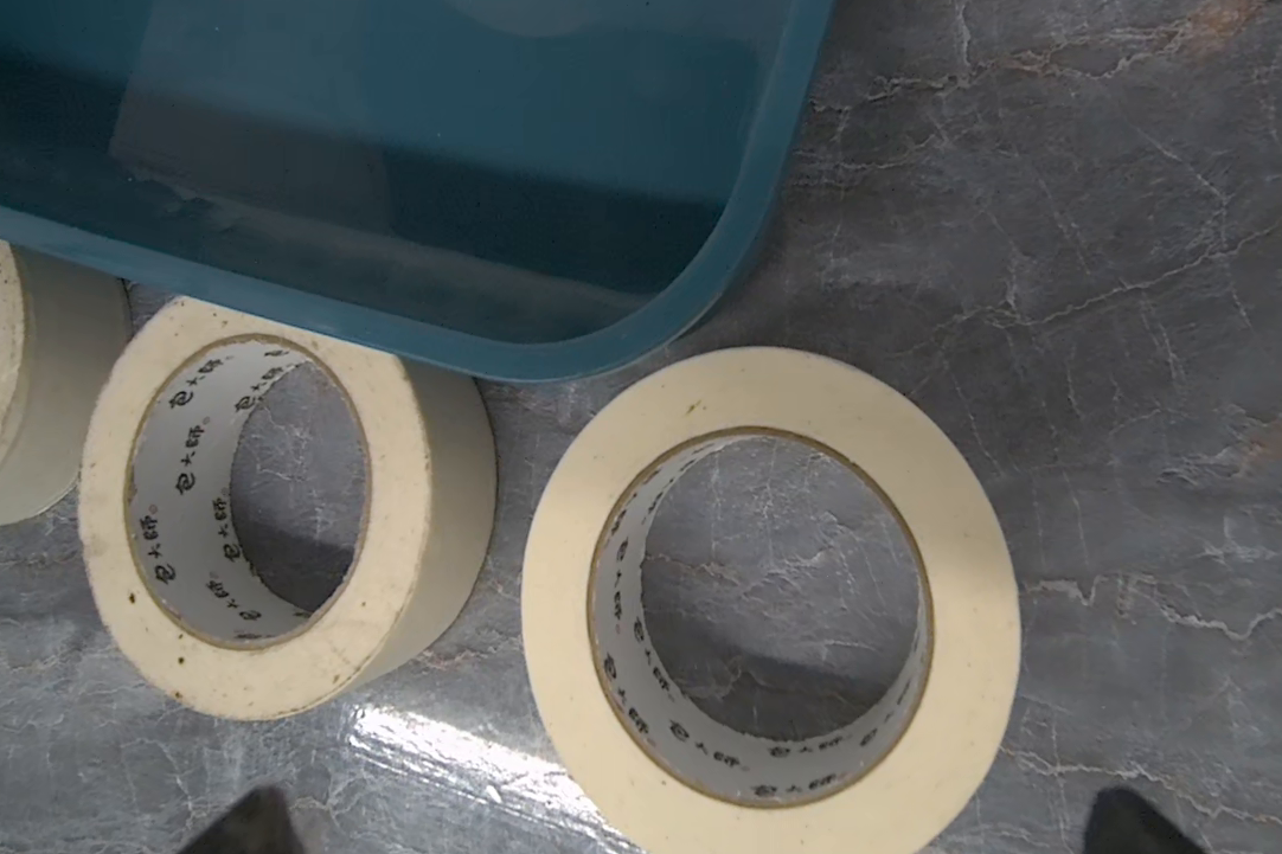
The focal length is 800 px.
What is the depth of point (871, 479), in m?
0.179
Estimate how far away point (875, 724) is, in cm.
19.3
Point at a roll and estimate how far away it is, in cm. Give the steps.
Position in the image: (218, 641)
Edge pixels: (80, 473), (473, 582)
Size in the image = sqrt((473 - 80)**2 + (582 - 473)**2) = 408 px
Physical size ~ 12.0 cm
Distance = focal length * physical size / size in the image = 800 * 12.0 / 408 = 23.5 cm
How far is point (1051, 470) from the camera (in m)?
0.202
